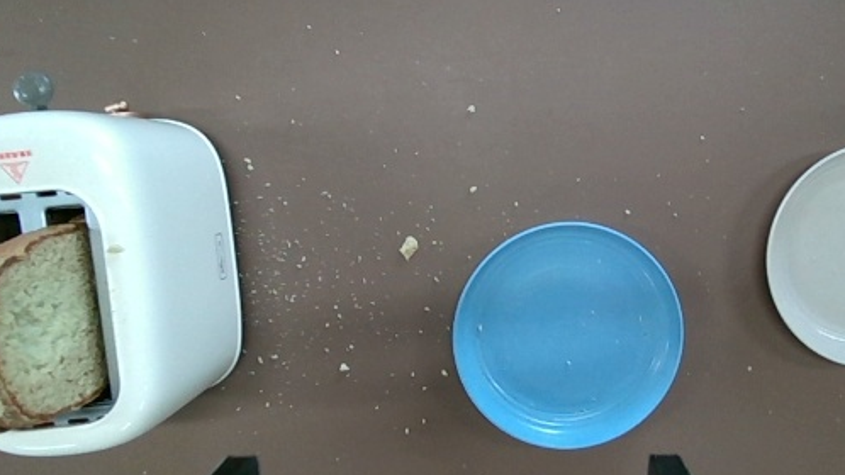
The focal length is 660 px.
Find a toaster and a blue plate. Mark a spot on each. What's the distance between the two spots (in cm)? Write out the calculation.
Toaster: pixel (143, 178), depth ≈ 42.6 cm
Blue plate: pixel (569, 323), depth ≈ 57.7 cm
Difference across the image ≈ 31.6 cm
Depth difference = 57.7 - 42.6 = 15.1 cm
Distance = sqrt(difference across the image^2 + depth difference^2) = sqrt(31.6^2 + 15.1^2) = 35.0 cm
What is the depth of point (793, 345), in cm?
58.9
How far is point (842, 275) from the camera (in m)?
0.566
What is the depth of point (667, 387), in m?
0.566
